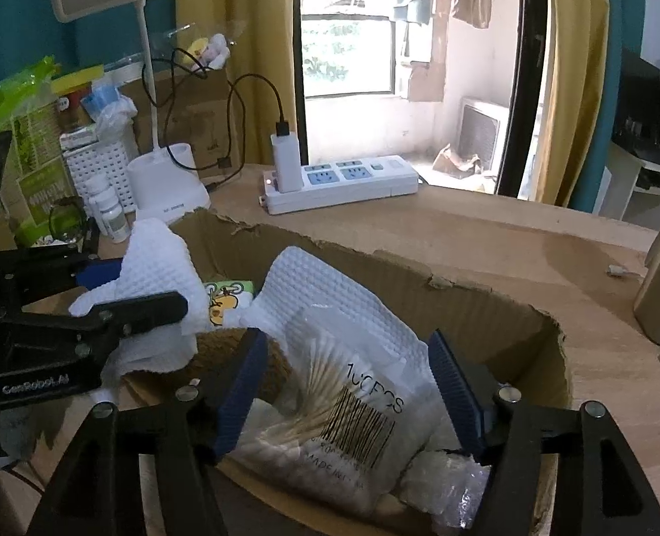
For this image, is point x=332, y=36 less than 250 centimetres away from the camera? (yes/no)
yes
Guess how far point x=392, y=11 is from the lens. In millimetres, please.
1172 millimetres, roughly.
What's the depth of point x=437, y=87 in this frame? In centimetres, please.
Approximately 199.6 centimetres.
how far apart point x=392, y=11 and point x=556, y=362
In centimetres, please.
Roughly 173.1 centimetres.
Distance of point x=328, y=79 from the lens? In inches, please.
It's 76.4 inches away.
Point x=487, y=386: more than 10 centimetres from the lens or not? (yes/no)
no
